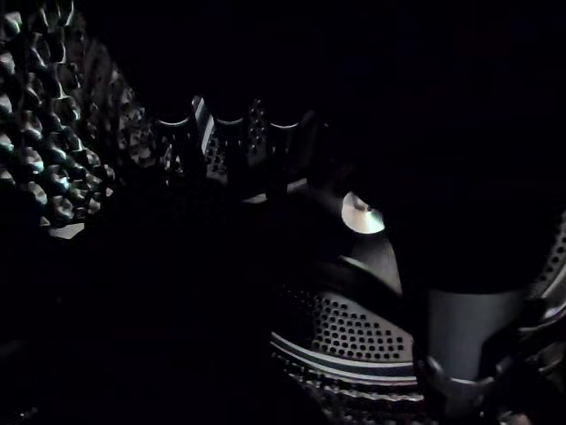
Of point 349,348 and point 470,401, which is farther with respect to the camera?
point 349,348

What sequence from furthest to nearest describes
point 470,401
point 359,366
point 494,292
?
1. point 359,366
2. point 470,401
3. point 494,292

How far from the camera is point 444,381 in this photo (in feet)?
0.31

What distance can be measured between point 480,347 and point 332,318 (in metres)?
0.39

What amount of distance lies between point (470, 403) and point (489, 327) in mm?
38

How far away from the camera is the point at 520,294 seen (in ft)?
0.25

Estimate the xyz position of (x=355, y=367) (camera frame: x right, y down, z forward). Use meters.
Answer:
(0.101, 0.229, 0.419)

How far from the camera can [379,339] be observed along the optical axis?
0.43 metres

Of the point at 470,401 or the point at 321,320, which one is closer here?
the point at 470,401

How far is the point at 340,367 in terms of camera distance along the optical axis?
0.42 meters

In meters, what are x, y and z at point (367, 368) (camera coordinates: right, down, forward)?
(0.119, 0.229, 0.416)

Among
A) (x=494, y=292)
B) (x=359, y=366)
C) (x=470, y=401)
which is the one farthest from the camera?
(x=359, y=366)

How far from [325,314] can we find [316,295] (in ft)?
0.12

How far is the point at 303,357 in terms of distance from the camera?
437 millimetres

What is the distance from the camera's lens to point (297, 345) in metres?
0.44

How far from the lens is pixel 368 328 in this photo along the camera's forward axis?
440mm

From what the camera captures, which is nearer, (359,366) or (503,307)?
(503,307)

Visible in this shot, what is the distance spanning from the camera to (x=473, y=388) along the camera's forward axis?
9.2 cm

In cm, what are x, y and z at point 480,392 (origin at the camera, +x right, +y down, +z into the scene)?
(6.6, 6.0, 9.3)

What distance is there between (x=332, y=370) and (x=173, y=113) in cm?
42.9

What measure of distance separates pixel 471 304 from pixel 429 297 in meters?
0.01

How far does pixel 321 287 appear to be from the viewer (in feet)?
1.52
